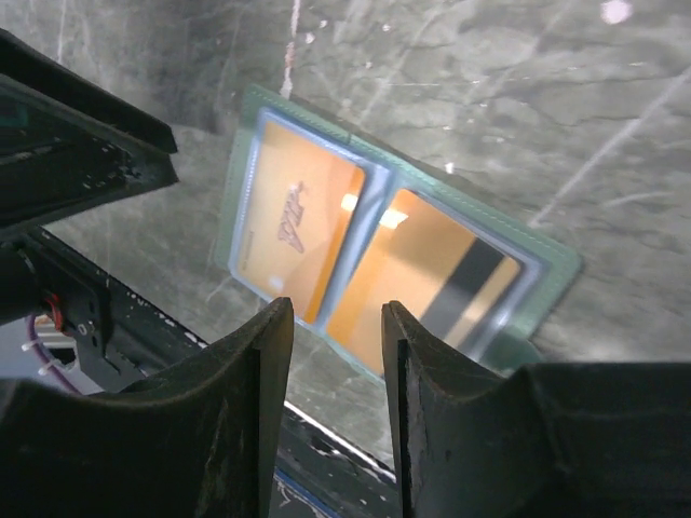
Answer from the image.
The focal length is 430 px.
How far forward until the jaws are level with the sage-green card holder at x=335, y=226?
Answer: 5.3 cm
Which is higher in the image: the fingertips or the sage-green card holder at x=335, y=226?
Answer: The sage-green card holder at x=335, y=226
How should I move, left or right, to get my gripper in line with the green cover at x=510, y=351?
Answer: Right
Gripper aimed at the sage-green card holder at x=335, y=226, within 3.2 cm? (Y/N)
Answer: Y
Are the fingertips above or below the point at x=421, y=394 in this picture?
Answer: Above
